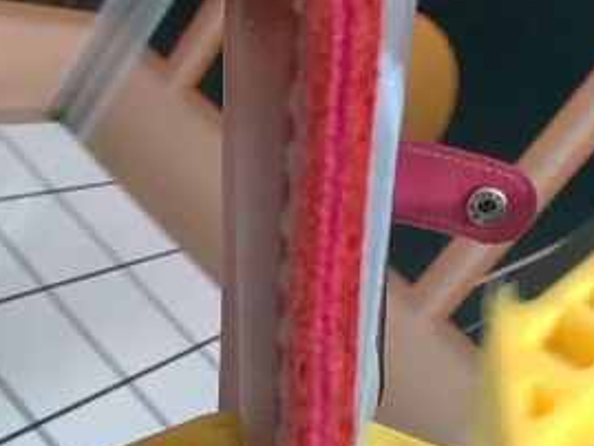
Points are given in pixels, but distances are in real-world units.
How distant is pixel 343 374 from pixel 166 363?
67.2 cm

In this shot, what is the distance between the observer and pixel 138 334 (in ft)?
2.35

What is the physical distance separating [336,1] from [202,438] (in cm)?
5.0

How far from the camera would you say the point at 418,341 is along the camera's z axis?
84.2cm

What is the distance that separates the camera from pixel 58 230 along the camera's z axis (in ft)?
2.50

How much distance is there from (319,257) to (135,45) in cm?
91.5

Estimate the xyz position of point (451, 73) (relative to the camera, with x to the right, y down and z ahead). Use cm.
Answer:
(14.1, -13.7, 79.7)

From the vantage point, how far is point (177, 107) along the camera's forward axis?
0.92 metres

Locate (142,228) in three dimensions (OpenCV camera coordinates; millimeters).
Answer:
(-150, 5, 848)

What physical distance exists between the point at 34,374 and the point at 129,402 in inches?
2.96

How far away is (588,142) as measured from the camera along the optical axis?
2.474 ft

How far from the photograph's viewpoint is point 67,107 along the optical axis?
95.6 centimetres

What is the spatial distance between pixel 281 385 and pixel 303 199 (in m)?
0.01

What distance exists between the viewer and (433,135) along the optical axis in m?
0.81

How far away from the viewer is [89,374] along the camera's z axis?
2.115ft

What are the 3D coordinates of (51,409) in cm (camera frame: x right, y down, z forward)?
(-16.5, 12.5, 59.5)

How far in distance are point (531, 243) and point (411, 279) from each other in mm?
117

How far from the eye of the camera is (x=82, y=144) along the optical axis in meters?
0.98
